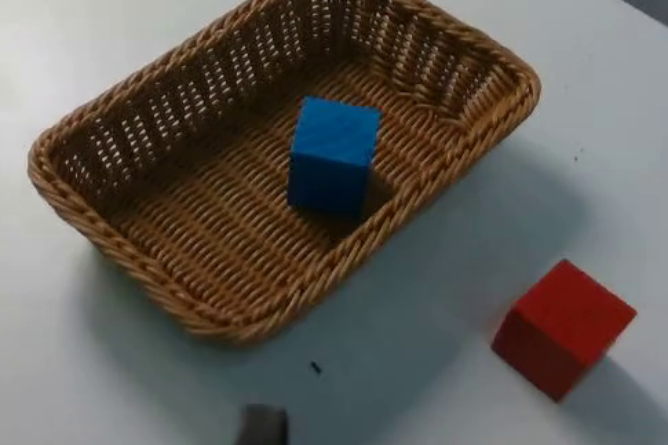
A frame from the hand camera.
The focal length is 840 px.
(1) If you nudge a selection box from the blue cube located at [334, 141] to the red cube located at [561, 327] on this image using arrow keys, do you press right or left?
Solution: right
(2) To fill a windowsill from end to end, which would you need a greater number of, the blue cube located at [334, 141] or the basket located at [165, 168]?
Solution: the blue cube
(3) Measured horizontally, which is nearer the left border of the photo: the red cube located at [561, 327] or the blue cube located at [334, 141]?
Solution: the blue cube
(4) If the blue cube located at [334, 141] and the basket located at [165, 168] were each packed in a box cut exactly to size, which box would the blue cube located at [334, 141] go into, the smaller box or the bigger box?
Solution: the smaller box
